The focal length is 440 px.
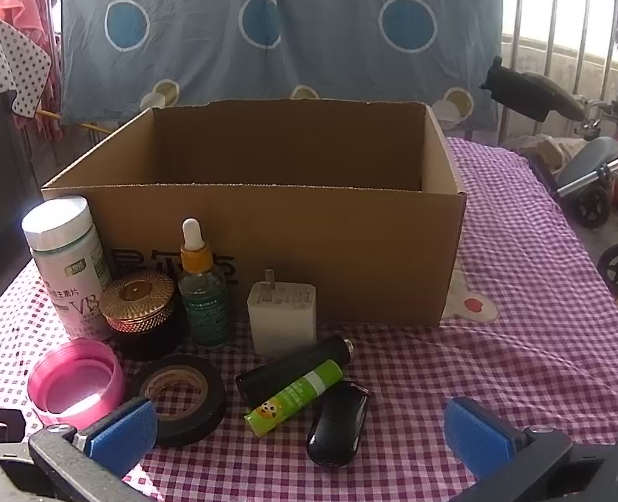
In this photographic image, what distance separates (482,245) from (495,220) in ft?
0.20

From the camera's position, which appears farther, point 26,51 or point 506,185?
point 26,51

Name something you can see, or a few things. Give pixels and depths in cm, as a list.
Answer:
- white pill bottle (70,269): 27.4 cm
- pink cap (77,383): 27.2 cm
- checked tablecloth (548,341): 30.4 cm
- open cardboard box (306,238): 29.0 cm
- white charger (282,320): 28.0 cm
- dropper bottle (203,293): 28.3 cm

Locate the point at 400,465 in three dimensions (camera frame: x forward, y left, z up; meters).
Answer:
(0.227, -0.051, -0.118)

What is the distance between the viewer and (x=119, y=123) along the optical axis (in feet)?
5.69

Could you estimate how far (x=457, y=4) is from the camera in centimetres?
136.7

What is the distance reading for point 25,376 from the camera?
28.0cm

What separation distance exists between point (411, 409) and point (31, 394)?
0.24 m

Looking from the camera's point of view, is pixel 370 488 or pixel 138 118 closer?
pixel 370 488

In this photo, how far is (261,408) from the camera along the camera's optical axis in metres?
0.24

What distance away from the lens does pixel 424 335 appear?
1.034 feet

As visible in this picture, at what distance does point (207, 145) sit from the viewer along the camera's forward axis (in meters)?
0.48

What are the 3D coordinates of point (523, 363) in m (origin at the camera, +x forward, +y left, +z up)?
(0.281, -0.149, -0.075)

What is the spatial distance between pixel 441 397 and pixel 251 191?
0.17m

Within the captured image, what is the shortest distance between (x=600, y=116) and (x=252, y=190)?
140.4cm

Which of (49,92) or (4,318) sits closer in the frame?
(4,318)

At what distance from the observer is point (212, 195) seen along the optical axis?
0.28 metres

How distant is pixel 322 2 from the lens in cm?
141.8
